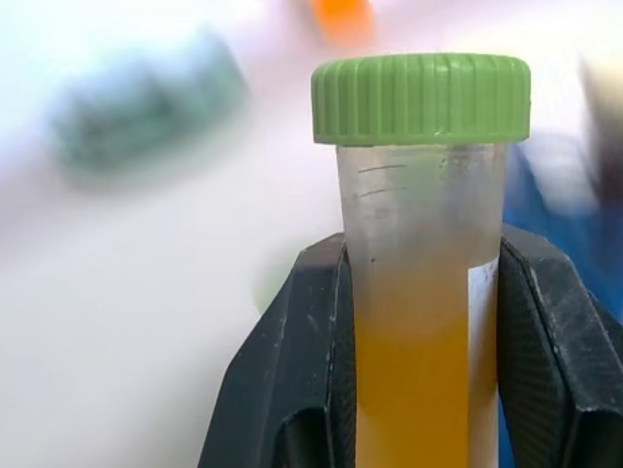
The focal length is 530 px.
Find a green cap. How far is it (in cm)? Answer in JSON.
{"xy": [410, 99], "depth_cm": 7.1}
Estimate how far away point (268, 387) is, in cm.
6.2
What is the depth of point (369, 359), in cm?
8.5
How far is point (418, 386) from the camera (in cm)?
8.2
